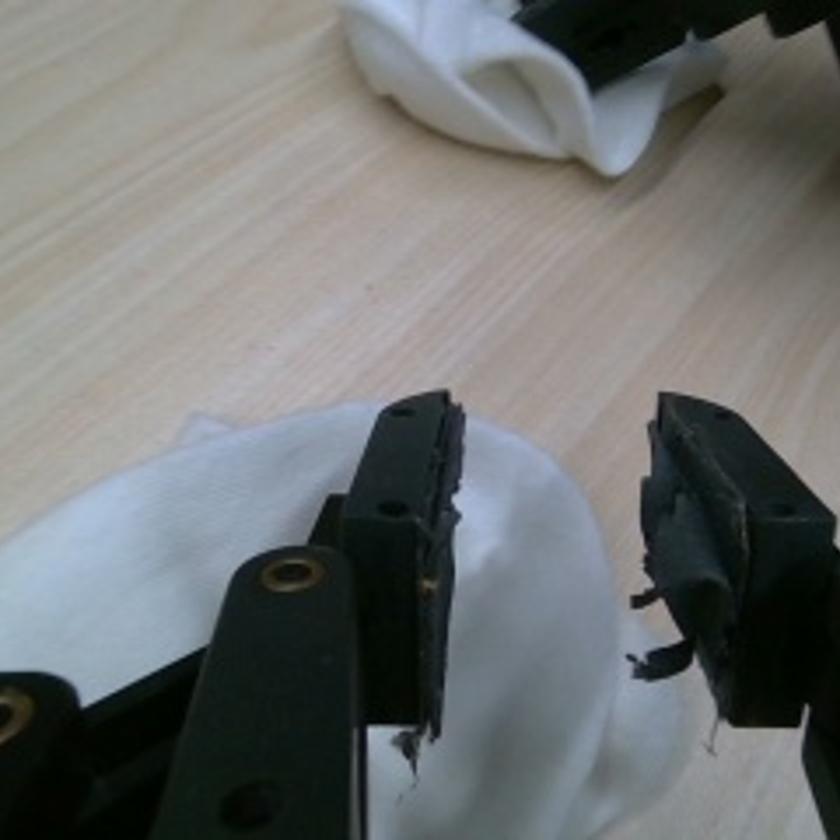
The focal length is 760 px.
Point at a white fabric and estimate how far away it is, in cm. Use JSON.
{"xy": [481, 82], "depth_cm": 18.1}
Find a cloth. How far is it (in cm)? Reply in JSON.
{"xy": [89, 603], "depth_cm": 9.9}
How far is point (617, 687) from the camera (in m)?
0.125
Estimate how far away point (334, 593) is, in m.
0.068
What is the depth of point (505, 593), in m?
0.125
